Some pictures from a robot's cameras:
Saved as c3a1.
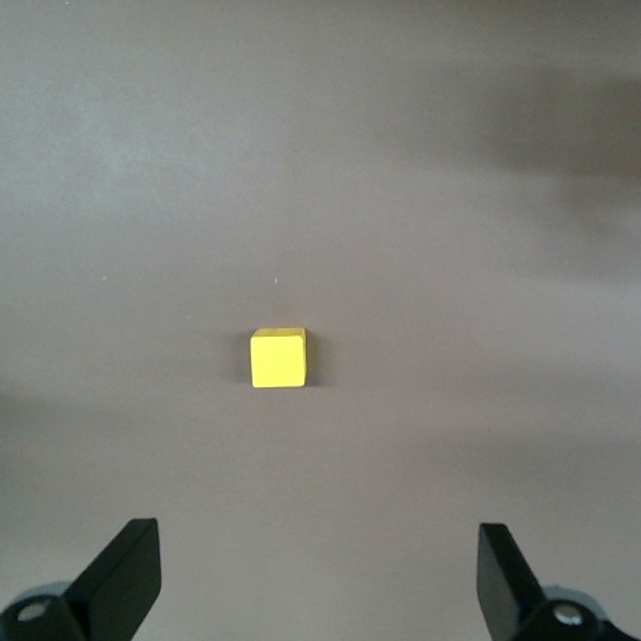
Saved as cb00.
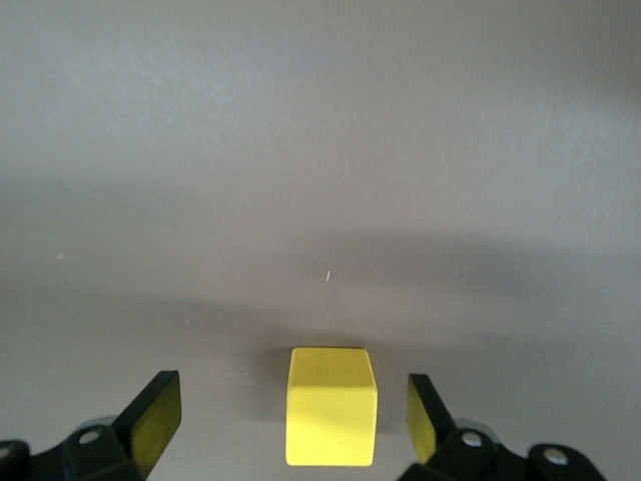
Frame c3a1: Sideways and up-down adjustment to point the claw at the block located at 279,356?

Adjust 6.1 centimeters left and 0.2 centimeters up.

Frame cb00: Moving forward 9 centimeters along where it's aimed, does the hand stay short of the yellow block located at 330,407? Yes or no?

No

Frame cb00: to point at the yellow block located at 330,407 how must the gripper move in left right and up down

You'd go 1.5 centimeters right and 3.5 centimeters down.

